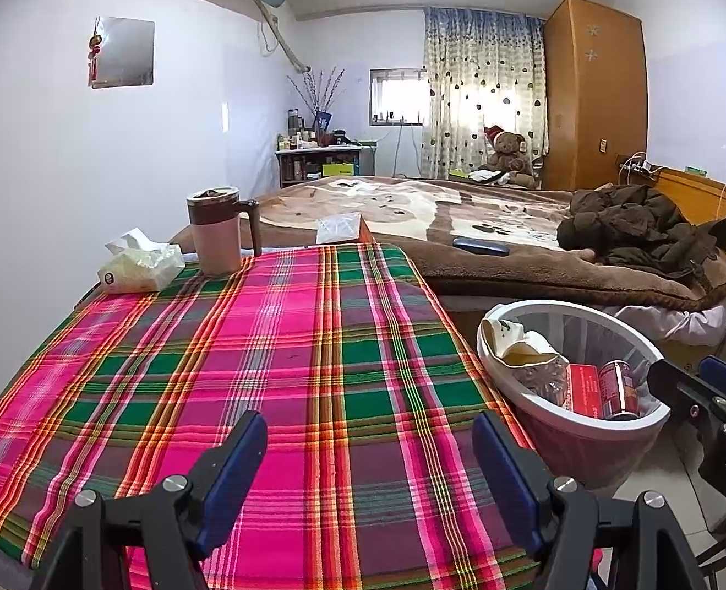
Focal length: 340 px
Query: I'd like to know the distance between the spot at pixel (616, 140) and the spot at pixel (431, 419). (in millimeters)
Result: approx 2273 millimeters
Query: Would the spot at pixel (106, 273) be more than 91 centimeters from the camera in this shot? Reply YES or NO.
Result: NO
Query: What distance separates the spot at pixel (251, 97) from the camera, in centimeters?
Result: The depth is 204.3 centimeters.
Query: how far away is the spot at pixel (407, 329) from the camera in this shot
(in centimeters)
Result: Approximately 35.6 centimeters.
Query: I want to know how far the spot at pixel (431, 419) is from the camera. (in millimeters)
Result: Looks like 239 millimeters.
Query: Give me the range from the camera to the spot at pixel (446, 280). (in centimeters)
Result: I'd estimate 69.9 centimeters.
